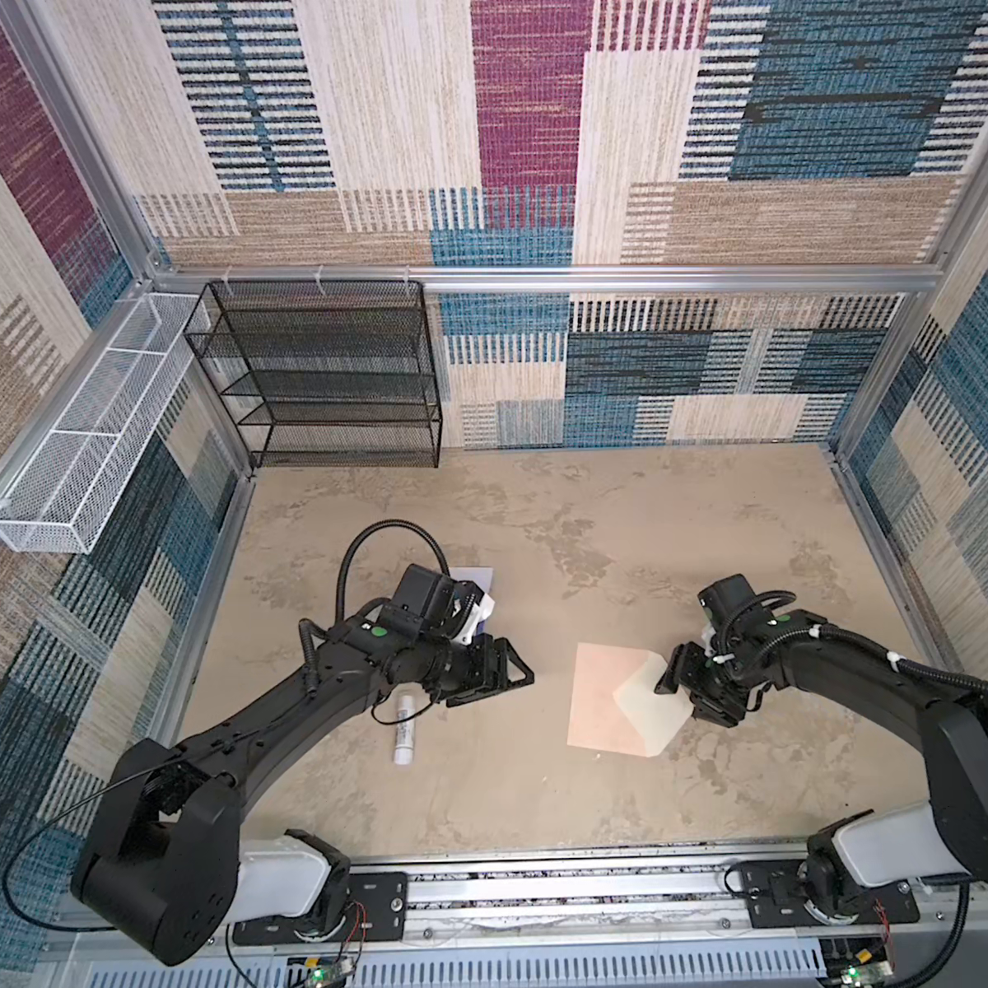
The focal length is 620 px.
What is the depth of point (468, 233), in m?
0.921
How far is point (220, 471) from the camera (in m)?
1.184
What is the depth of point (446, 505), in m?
1.160
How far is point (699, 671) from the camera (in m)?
0.809
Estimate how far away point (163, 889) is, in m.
0.411
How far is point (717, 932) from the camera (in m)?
0.736
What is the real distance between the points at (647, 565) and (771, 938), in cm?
52.3
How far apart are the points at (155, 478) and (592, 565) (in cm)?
71.3
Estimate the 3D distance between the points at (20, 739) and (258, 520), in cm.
50.0
